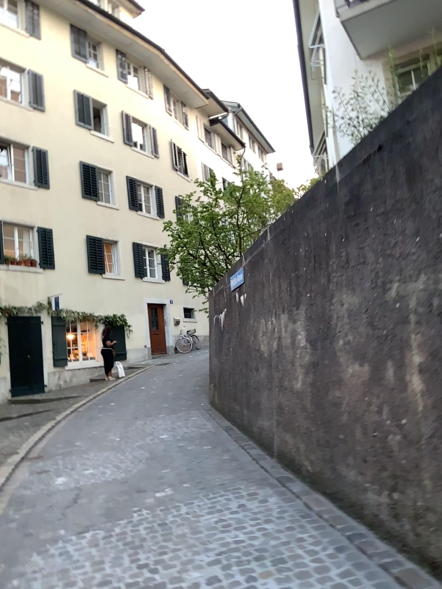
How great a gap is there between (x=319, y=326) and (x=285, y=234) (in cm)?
123

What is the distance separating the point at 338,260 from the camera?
3.68 meters

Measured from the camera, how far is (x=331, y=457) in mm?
3707

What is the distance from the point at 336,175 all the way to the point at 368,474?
7.04 feet

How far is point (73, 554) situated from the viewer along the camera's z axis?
3.34 meters

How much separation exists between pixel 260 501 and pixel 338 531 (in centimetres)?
83

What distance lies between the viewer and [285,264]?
484cm

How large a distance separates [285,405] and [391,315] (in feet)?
6.75

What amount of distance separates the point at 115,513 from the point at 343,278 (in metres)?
2.63

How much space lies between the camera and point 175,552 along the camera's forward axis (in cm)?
318

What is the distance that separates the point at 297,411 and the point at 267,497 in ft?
2.67

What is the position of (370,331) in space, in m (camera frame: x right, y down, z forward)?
(0.98, 0.28, 3.19)

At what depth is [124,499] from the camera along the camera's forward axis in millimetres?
4309

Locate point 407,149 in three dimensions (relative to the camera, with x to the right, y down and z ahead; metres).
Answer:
(1.06, -0.79, 2.78)

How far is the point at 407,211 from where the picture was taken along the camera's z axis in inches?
110

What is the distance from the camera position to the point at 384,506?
2.95 metres

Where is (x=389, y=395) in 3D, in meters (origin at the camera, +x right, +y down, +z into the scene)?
(1.02, 0.65, 2.96)

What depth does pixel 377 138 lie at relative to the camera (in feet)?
10.2
